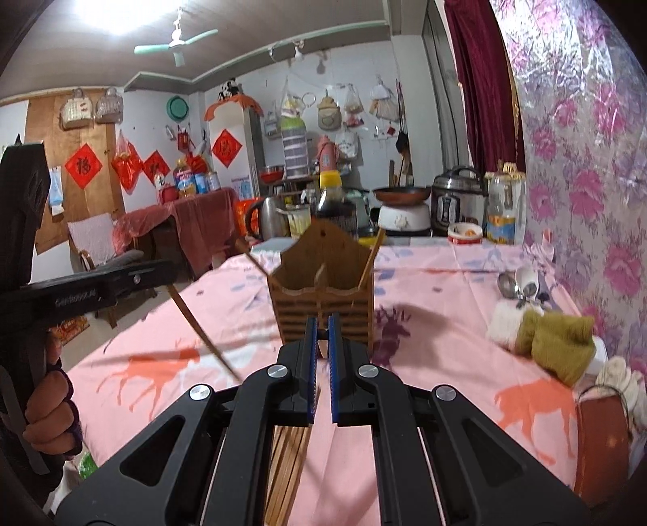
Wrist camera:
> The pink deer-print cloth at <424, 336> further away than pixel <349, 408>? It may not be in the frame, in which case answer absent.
yep
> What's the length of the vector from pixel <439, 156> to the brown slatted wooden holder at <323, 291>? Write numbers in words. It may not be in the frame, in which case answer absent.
two hundred twenty-one centimetres
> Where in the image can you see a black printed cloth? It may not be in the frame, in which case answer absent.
absent
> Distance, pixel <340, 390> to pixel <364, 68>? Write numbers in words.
two hundred seventy-eight centimetres
